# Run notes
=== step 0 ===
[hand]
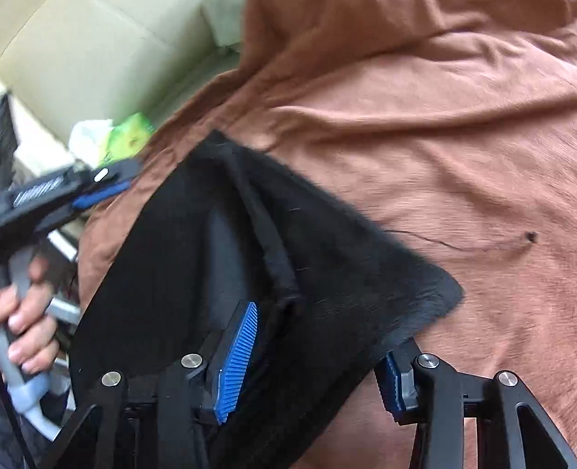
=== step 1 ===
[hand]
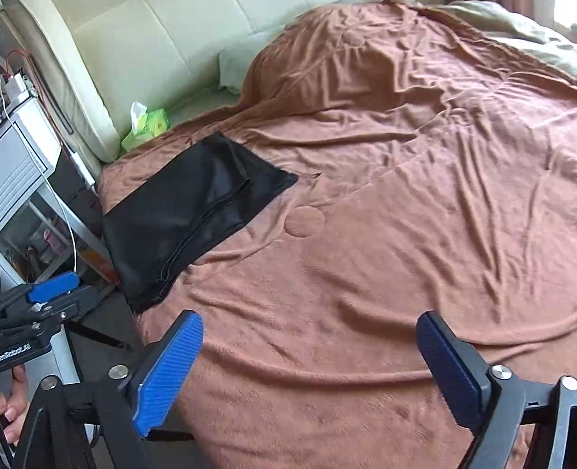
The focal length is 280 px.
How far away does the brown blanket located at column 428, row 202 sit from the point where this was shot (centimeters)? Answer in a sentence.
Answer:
The brown blanket located at column 428, row 202 appears at a camera distance of 39.0 centimetres.
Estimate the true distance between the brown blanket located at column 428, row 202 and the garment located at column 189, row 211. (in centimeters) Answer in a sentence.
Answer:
The vector from the brown blanket located at column 428, row 202 to the garment located at column 189, row 211 has a length of 39.0 centimetres.
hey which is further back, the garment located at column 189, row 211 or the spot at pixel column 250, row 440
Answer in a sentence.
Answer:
Between the garment located at column 189, row 211 and the spot at pixel column 250, row 440, the greater distance from the camera belongs to the garment located at column 189, row 211.
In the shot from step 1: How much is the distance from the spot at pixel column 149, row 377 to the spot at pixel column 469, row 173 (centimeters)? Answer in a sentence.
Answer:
The segment joining the spot at pixel column 149, row 377 and the spot at pixel column 469, row 173 has a length of 49.5 centimetres.
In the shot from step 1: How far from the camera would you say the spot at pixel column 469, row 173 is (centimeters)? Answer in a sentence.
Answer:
Relative to the camera, the spot at pixel column 469, row 173 sits at a depth of 39.6 centimetres.
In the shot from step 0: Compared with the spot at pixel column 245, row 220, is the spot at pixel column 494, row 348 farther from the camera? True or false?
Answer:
False
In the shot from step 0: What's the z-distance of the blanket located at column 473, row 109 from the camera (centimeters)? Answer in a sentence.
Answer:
From the lens, the blanket located at column 473, row 109 is about 11.8 centimetres away.
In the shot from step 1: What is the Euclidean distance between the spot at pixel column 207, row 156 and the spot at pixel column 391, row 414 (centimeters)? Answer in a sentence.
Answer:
Between the spot at pixel column 207, row 156 and the spot at pixel column 391, row 414, the distance is 54.3 centimetres.
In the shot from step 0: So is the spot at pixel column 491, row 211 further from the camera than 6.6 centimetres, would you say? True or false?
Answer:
True
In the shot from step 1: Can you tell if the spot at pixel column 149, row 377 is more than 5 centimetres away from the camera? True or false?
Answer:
True
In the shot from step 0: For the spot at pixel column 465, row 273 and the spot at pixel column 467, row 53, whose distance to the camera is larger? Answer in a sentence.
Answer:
Given the spot at pixel column 465, row 273 and the spot at pixel column 467, row 53, the farther one from the lens is the spot at pixel column 467, row 53.
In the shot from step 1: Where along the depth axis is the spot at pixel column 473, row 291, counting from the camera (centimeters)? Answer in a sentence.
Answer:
From the look of it, the spot at pixel column 473, row 291 is 28.8 centimetres from the camera.
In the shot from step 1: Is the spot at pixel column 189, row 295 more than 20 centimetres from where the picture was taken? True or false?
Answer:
True
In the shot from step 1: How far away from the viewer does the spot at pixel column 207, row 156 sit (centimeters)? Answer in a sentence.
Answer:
The scene depth at the spot at pixel column 207, row 156 is 55.4 centimetres.
